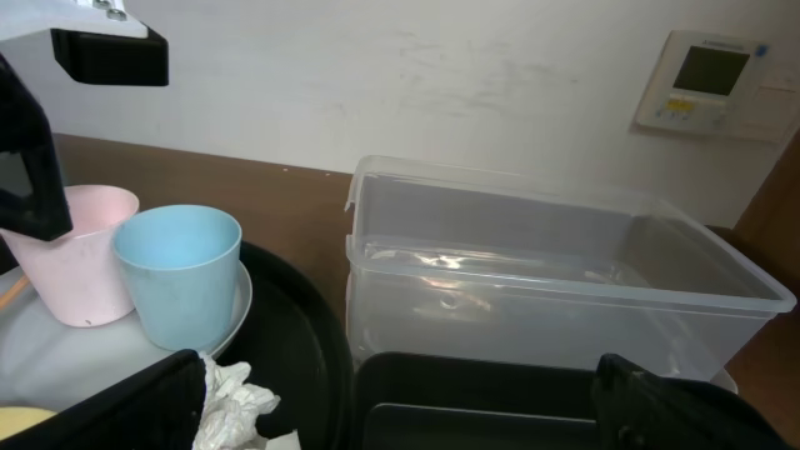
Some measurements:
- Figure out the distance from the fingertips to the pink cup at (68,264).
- 26.1 centimeters.
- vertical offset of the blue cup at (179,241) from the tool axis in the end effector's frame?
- Down 6.5 centimeters.
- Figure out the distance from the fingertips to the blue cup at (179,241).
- 26.0 centimeters.
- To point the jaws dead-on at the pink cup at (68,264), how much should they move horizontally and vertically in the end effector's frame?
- Left 20.8 centimeters; down 5.8 centimeters.
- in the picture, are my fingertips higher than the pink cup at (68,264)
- No.
